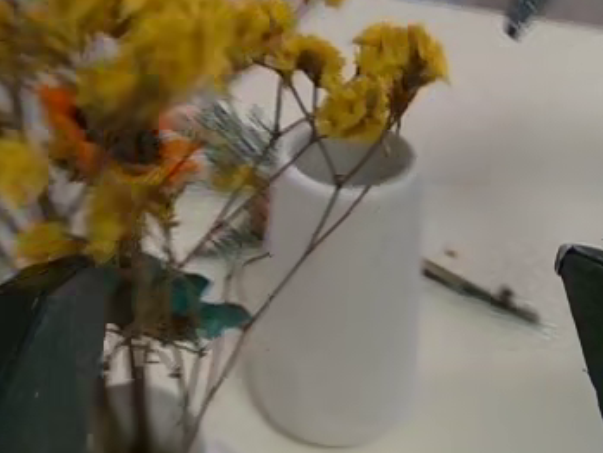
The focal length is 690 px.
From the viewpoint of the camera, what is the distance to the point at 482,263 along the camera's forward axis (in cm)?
41.9

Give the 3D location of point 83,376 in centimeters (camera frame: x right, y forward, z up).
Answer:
(-2.7, 8.5, -1.9)

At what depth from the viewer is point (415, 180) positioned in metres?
0.247

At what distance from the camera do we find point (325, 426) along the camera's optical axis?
12.13 inches

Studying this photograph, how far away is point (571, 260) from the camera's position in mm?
103

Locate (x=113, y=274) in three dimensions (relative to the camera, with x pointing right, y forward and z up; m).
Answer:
(-0.028, 0.100, -0.007)

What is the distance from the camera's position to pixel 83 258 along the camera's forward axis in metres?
0.092

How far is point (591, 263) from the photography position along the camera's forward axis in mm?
96

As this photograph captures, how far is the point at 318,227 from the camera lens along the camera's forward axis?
24.8 centimetres

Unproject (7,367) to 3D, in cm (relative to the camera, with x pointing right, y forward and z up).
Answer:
(-2.9, 6.6, -1.4)

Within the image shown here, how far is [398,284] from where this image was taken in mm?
274

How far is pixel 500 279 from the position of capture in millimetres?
409
